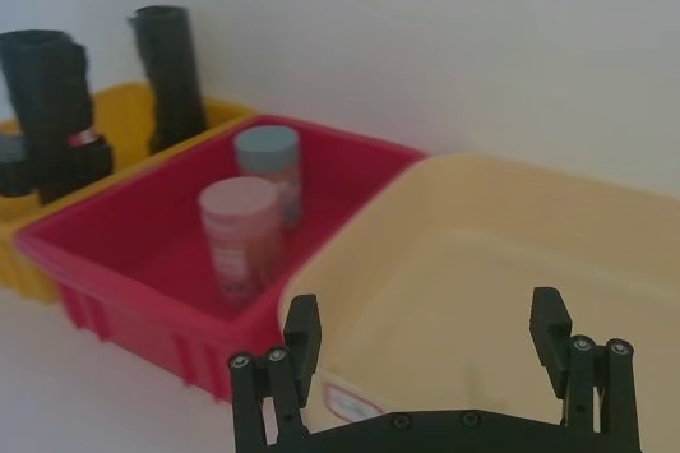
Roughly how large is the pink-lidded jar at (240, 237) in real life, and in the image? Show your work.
Physical span ≈ 8.8 cm
Opposite edges: (239, 177), (242, 305)
Span in the image = sqrt((242 - 239)^2 + (305 - 177)^2) = 128 px
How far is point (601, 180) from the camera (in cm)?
36.8
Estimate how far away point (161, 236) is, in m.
0.395
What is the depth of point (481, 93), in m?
0.388
